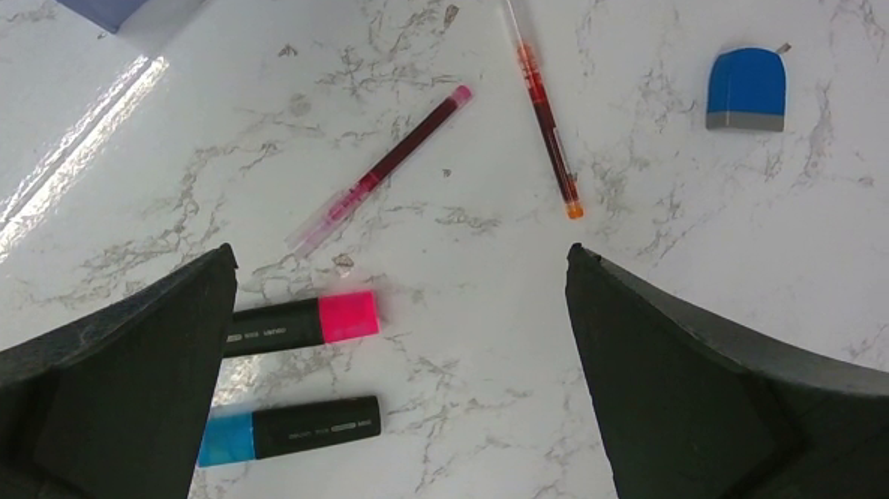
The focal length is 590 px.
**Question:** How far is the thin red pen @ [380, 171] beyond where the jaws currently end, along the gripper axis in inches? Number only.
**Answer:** 5.8

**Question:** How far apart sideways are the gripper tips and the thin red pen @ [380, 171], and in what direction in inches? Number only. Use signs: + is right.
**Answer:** -0.5

